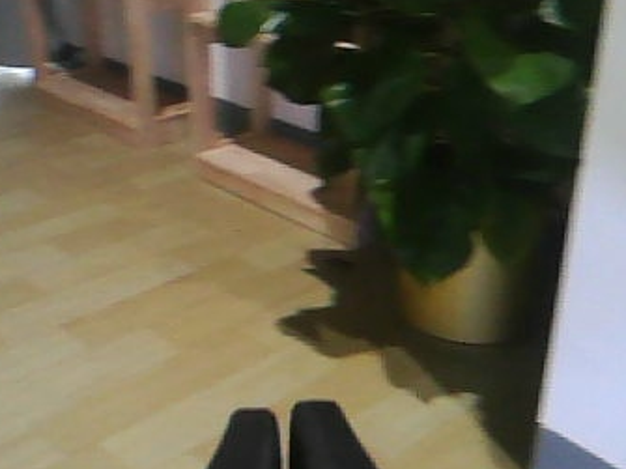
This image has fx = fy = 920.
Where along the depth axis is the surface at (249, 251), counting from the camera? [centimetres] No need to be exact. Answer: 224cm.
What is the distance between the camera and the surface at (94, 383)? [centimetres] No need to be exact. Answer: 172cm.
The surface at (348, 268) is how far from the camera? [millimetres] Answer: 2185mm.
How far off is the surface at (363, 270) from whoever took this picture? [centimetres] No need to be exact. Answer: 218cm.
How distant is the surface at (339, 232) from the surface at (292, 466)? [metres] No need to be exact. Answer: 2.20m.
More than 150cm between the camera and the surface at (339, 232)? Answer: Yes.
